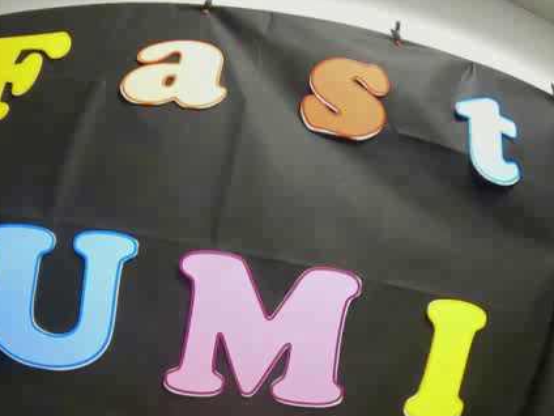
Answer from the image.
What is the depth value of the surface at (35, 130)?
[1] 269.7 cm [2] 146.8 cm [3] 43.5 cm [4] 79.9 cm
[4] 79.9 cm
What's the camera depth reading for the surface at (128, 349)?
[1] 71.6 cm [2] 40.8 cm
[1] 71.6 cm
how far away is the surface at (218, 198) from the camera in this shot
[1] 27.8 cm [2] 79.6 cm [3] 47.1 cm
[2] 79.6 cm
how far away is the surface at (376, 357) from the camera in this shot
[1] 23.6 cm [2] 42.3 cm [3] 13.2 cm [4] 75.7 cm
[4] 75.7 cm
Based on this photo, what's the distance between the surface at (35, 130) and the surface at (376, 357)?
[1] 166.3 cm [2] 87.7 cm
[2] 87.7 cm
